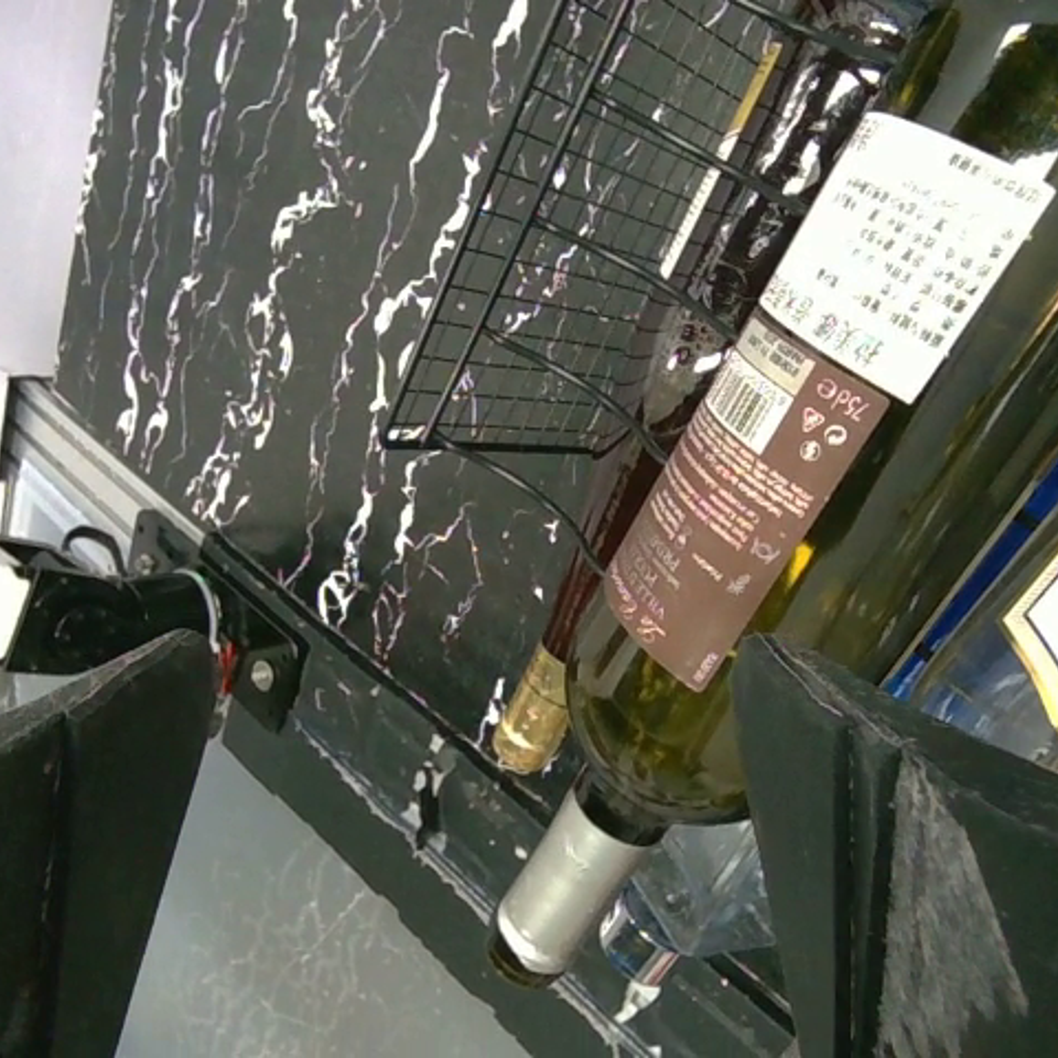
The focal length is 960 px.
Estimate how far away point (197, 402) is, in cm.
64.6
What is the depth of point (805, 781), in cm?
11.4
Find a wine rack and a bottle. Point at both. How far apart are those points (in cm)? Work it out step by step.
Wine rack: pixel (602, 175), depth ≈ 43.3 cm
Bottle: pixel (1056, 153), depth ≈ 17.4 cm
Difference across the image ≈ 11.3 cm
Depth difference = 43.3 - 17.4 = 25.9 cm
Straight-line distance = √(difference across the image² + depth difference²) = √(11.3² + 25.9²) = 28.3 cm
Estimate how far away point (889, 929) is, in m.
0.090
